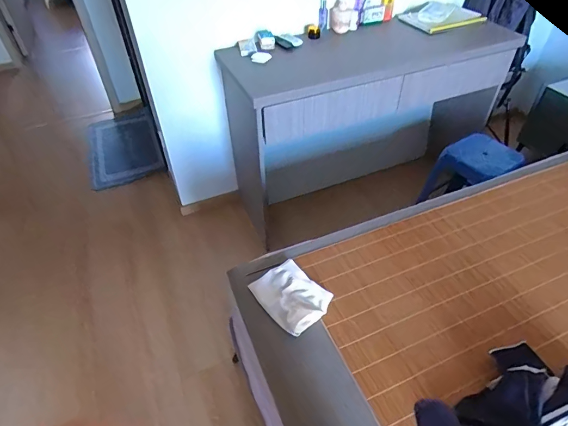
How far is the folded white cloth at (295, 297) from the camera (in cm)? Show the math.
Opposite edges: (267, 271), (317, 321)
Real span ≈ 17.5 cm
Apparent span = √((317 − 267)² + (321 − 271)²) = 71 px
Focal length ≈ 380 px
Distance from the camera = focal length × real span / apparent span = 380 × 17.5 / 71 = 93.7 cm
